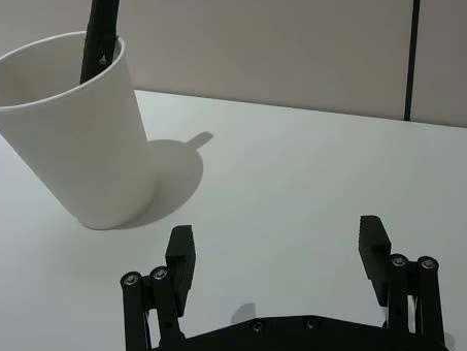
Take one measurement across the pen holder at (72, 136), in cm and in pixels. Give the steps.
Physical size ≈ 8.2 cm
Edges: (30, 169), (129, 77)
Size in the image = sqrt((129 - 30)^2 + (169 - 77)^2) = 135 px
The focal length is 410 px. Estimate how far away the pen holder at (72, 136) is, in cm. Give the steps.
Distance from the camera = focal length * physical size / size in the image = 410 * 8.2 / 135 = 24.9 cm
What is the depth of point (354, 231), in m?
0.27
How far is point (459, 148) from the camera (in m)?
0.30
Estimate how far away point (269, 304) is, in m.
0.24
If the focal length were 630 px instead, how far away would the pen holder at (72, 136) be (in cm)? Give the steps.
Distance from the camera = focal length * physical size / size in the image = 630 * 8.2 / 135 = 38.3 cm
